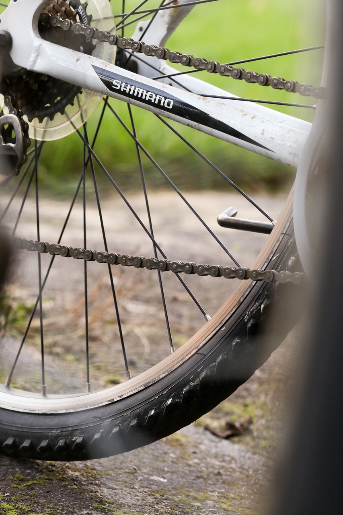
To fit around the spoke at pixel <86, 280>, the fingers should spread 0.2 centimetres.
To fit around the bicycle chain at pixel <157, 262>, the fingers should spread 0.7 centimetres.
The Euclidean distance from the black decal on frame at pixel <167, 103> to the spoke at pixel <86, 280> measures 21.3 centimetres.
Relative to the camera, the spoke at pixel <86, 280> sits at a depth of 80.9 centimetres.
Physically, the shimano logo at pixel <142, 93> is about 4.8 centimetres in length.
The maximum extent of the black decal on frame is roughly 14.6 centimetres.
